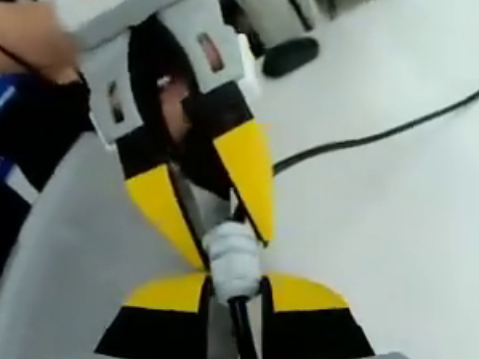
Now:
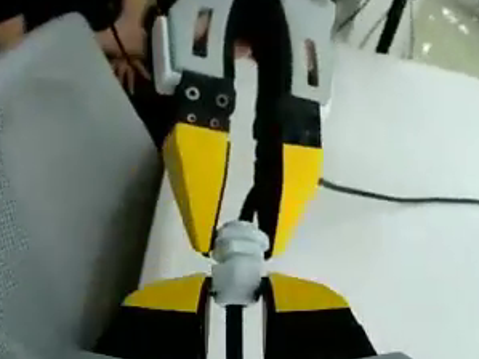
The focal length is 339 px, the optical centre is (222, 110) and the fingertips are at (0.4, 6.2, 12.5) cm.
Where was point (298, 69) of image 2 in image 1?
[201, 67]
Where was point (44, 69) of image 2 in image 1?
[84, 184]
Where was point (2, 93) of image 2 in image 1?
[57, 214]
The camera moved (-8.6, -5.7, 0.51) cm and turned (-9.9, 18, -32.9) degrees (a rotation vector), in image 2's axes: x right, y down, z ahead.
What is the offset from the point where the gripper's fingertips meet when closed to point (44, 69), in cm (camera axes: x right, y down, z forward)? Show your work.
Match in image 1: (84, 184)
Lens distortion: noticeable, but triangulation still works here
With the camera's turn undone = (84, 184) rotated by (9.9, -18, 32.9) degrees = (-64, -3)
Parallax in x = -64 - 44 = -108 px
Pixels from centre = -64 - 222 = -286 px
Depth = (focal length * move right - pixels from centre * move ahead) / parallax = (339 * (-8.6) - (-286) * 0.51) / (-108) = (-2915.4 - (-145.86)) / (-108) = -2769.54 / (-108) = 25.6 cm
Right of the camera: about -15.1 cm
Down from the camera: about -3.5 cm
Offset = (right, down, depth) - fingertips = (-15.1, -3.5, 25.6) - (0.4, 6.2, 12.5) = (-15.5, -9.7, 13.1) cm
If I closed now, would that point be between the fingertips? no
